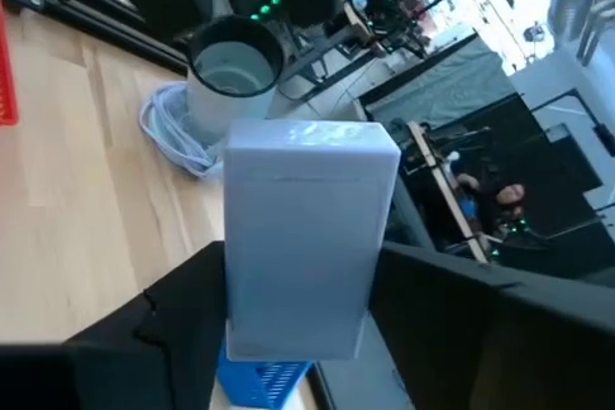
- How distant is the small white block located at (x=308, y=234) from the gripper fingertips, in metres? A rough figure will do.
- 0.02 metres away.
